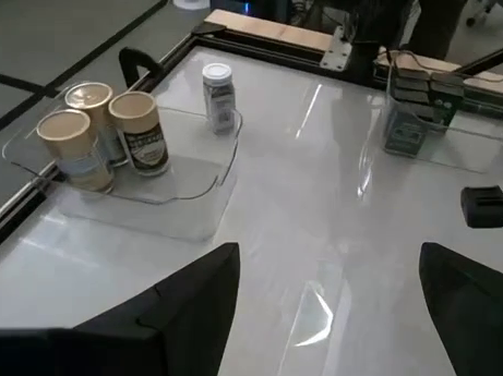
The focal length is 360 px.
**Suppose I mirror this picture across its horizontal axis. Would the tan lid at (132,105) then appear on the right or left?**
left

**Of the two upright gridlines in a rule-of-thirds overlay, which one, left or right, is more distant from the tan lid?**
right

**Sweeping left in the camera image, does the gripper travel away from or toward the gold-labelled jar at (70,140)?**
toward

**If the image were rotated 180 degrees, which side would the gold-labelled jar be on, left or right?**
right

